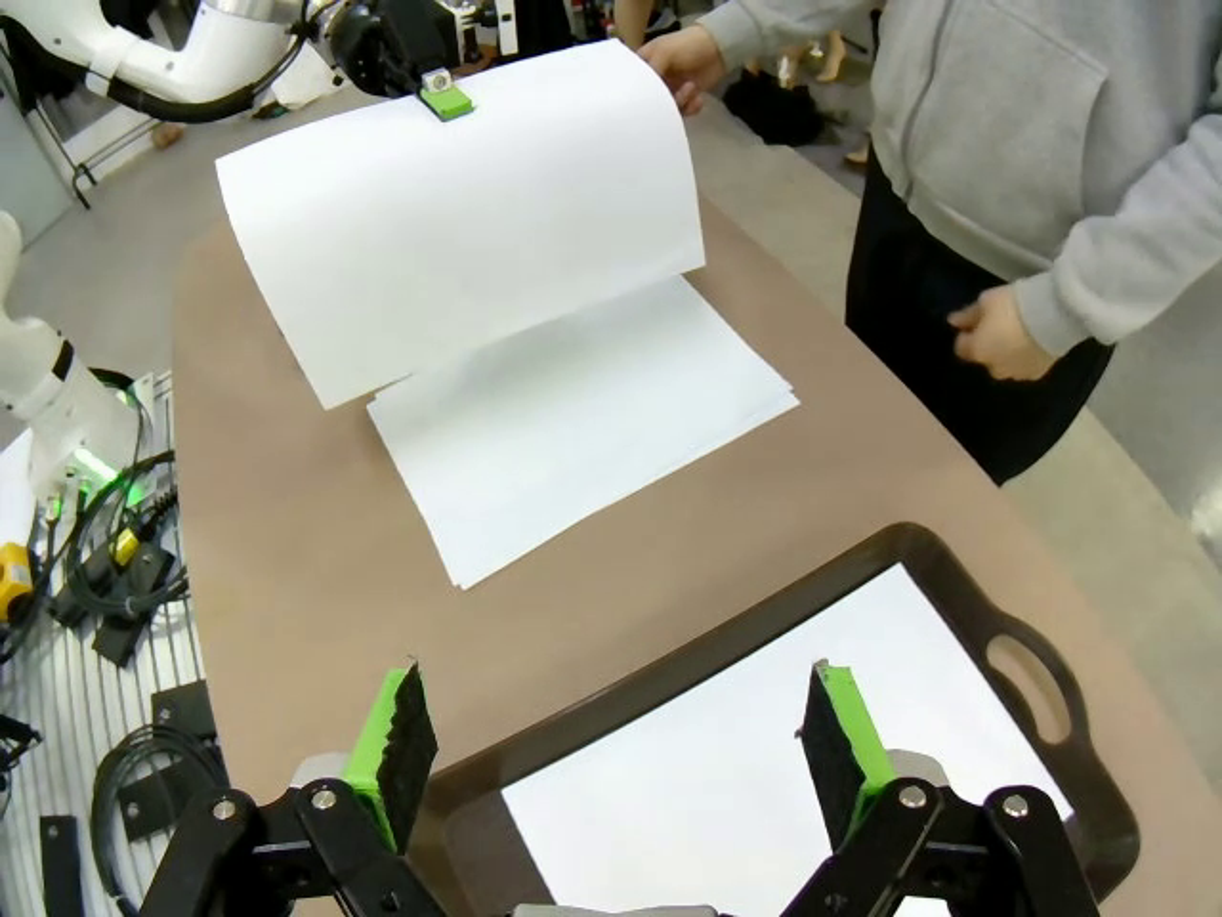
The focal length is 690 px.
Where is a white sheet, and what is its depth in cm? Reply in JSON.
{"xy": [510, 440], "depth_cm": 53.4}
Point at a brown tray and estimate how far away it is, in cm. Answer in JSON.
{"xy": [468, 851], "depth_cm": 37.2}
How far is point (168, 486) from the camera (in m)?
0.725
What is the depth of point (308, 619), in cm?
47.3
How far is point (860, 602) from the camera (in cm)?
42.4
